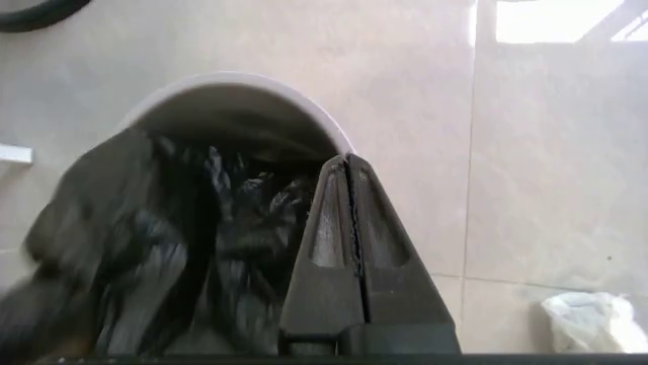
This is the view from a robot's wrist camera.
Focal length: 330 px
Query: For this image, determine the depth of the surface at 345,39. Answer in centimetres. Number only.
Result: 53
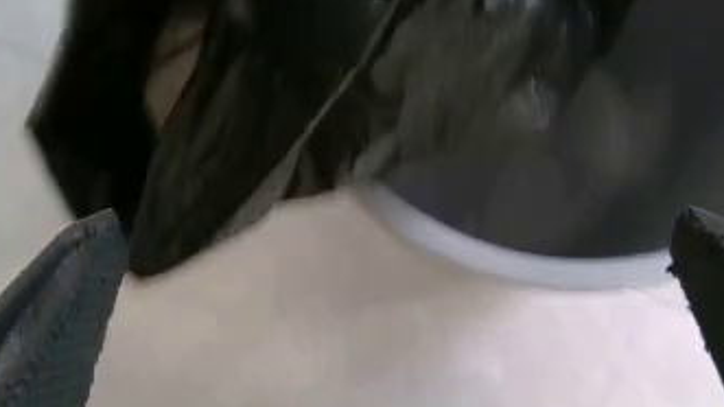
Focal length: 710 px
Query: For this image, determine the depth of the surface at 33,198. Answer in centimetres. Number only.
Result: 49
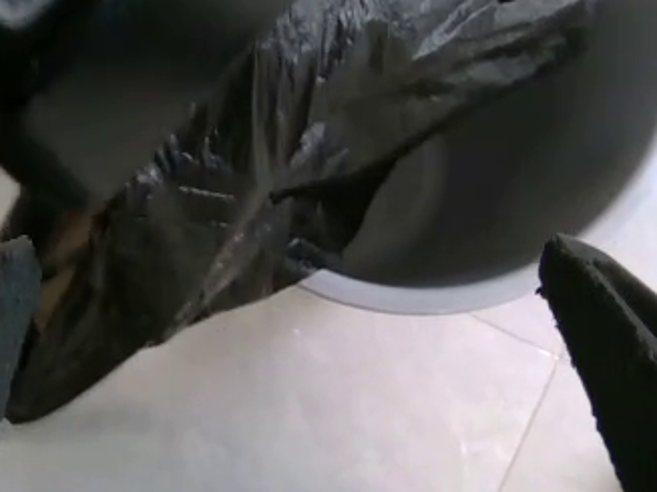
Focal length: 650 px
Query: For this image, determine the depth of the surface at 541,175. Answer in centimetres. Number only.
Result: 40
